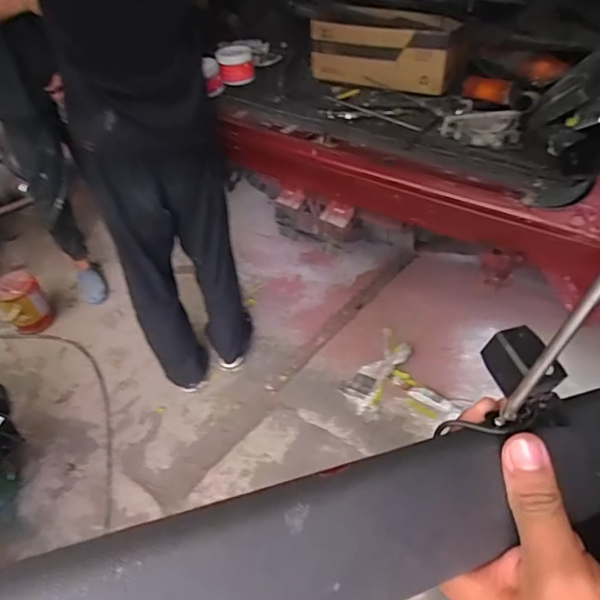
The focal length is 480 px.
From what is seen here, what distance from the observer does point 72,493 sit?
4.513 ft

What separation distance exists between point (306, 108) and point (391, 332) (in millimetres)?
816

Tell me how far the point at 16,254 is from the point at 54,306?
1.160 ft

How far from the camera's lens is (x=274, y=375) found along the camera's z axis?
1.632 meters

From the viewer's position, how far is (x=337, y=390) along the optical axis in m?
1.562

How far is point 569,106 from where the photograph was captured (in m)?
0.947

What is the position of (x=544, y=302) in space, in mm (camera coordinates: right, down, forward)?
(856, 8, 1693)

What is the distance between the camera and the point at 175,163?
1.149 meters

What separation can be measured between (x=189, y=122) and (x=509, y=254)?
774 millimetres

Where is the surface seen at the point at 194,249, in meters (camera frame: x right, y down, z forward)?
(-0.301, -0.145, 1.380)

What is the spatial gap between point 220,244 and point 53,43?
638 millimetres

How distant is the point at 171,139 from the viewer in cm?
110.4

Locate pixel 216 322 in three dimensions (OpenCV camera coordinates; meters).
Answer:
(-0.272, 0.074, 1.569)

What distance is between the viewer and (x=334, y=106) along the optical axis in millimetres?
1170

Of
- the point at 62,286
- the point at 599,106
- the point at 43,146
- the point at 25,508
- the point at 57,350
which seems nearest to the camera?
the point at 599,106

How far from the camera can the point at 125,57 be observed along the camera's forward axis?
3.132 ft

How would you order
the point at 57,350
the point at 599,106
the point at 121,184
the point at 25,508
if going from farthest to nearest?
1. the point at 57,350
2. the point at 25,508
3. the point at 121,184
4. the point at 599,106

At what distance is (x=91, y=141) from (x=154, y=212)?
0.226 metres

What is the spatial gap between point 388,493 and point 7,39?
156.9 centimetres

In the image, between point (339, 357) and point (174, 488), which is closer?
point (174, 488)

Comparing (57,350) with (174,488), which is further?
(57,350)

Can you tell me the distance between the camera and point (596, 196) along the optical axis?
2.858 ft

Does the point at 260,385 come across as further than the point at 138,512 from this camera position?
Yes
